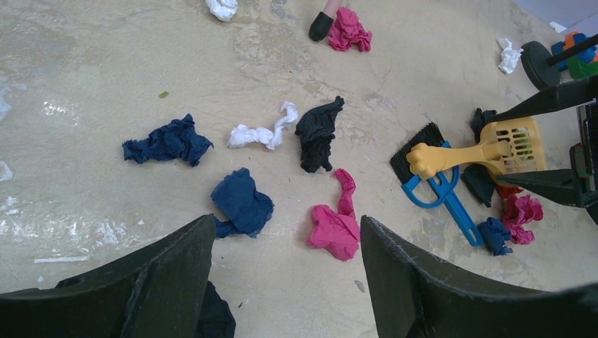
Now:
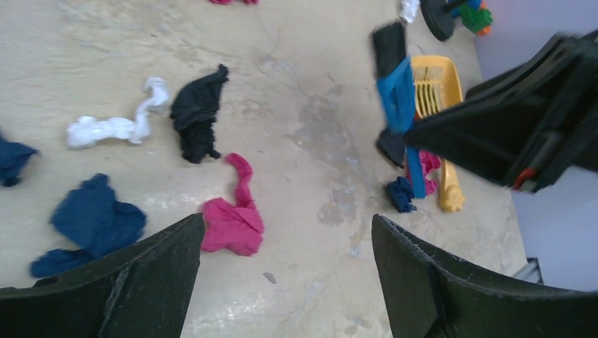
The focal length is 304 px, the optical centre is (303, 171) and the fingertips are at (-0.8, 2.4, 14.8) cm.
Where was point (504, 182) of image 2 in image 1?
out of view
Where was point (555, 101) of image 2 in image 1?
out of view
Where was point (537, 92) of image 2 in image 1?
out of view
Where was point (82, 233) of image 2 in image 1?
[232, 207]
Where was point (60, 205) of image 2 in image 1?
[219, 185]
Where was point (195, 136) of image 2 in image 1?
[316, 149]
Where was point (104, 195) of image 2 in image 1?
[248, 182]
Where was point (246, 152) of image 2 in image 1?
[350, 170]
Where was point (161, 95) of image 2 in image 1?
[293, 115]
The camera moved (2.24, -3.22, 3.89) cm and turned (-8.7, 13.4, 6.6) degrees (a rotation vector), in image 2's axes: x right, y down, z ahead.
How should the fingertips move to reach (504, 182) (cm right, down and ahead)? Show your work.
Match in image 1: out of view, so can't triangulate
Estimated depth: about 22.2 cm
Right of the camera = (x - centre x) * depth / focal length = (504 - 303) * 22.2 / 304 = 14.7 cm
Down from the camera = (y - centre y) * depth / focal length = (182 - 171) * 22.2 / 304 = 0.8 cm
Offset = (right, down, depth) - fingertips = (14.7, 0.8, 22.2) - (-0.8, 2.4, 14.8) = (15.5, -1.6, 7.4) cm
Between the fingers? no
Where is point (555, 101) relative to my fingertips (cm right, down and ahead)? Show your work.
Match in image 1: out of view, so can't triangulate
Estimated depth: about 18.5 cm
Right of the camera: about 15.5 cm
Down from the camera: about -4.3 cm
Offset = (right, down, depth) - fingertips = (15.5, -4.3, 18.5) - (-0.8, 2.4, 14.8) = (16.3, -6.7, 3.7) cm
Between the fingers? no
